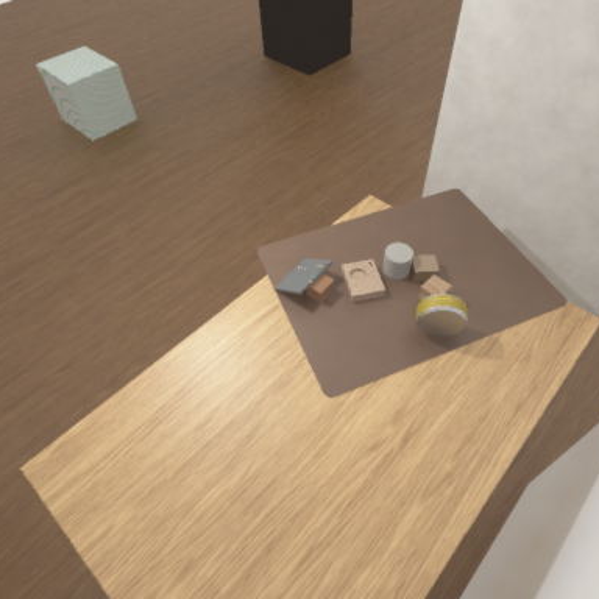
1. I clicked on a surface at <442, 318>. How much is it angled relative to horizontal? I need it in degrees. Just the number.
90
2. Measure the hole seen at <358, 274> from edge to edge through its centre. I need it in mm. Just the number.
32
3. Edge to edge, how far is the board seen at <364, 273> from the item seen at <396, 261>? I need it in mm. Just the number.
17
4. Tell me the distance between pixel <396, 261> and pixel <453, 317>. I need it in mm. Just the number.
164
